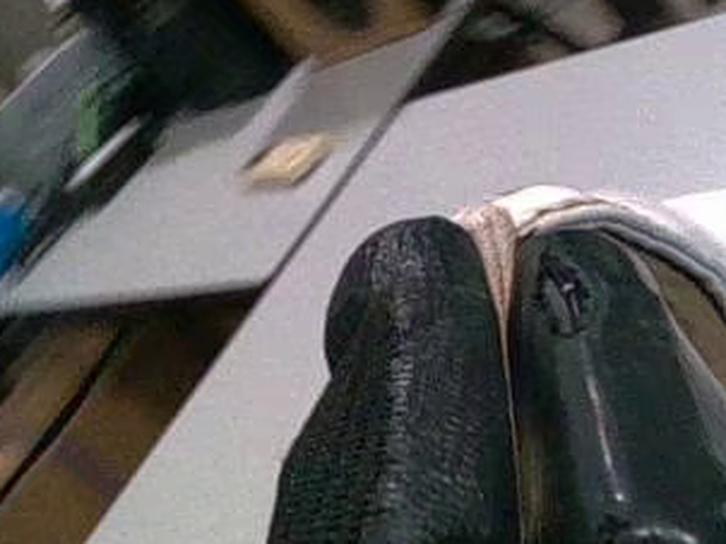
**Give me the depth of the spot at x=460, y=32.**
38.3 inches.

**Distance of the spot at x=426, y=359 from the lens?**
2.8 inches.

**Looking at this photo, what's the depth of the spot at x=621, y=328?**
2.9 inches.

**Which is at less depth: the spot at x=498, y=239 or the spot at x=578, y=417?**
The spot at x=578, y=417.

